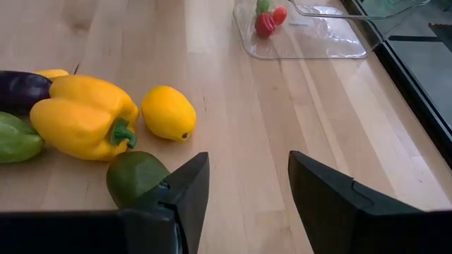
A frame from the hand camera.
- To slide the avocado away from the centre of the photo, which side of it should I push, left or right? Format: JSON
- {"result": "right"}
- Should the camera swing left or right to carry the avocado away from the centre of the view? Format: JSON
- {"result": "right"}
